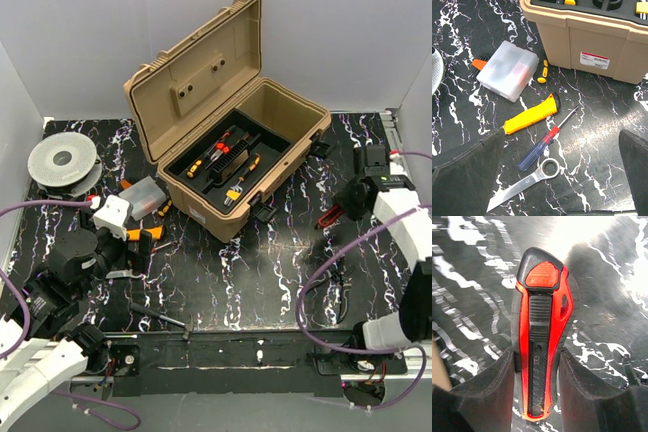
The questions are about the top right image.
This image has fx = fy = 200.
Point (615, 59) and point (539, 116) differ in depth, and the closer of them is point (615, 59).
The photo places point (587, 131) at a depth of 0.372 m.
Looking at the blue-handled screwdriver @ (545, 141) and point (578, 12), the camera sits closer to point (578, 12).
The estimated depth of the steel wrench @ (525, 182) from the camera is 0.354 m.
